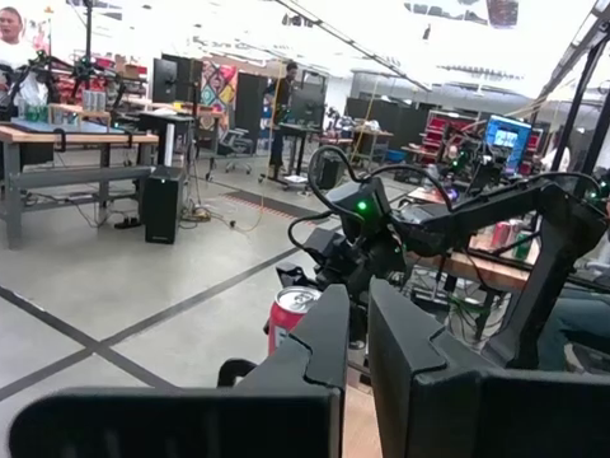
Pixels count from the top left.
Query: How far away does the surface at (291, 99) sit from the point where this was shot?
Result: 5.6 m.
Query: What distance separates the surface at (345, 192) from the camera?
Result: 0.5 m.
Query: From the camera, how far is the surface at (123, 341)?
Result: 2.2 m.
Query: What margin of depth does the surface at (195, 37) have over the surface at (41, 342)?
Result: 3.2 m.
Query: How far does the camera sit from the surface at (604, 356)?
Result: 1.8 m.
